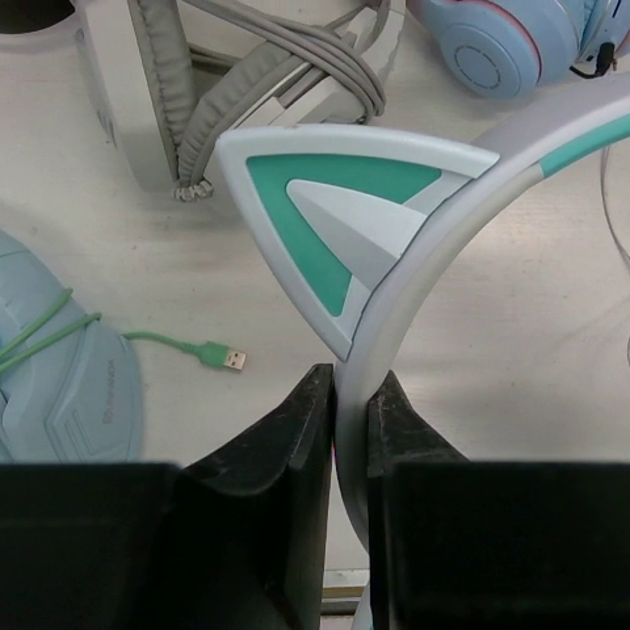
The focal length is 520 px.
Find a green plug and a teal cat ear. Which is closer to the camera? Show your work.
Green plug: at (219, 356), depth ≈ 34.2 cm
Teal cat ear: at (344, 197), depth ≈ 10.6 cm
Comparison: 10.6 < 34.2
Closer to the camera: teal cat ear
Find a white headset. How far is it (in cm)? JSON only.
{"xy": [147, 79], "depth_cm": 24.5}
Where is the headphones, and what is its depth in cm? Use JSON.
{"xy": [580, 142], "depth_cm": 9.9}
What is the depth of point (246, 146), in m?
0.103
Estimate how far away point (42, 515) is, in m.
0.032
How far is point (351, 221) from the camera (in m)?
0.107
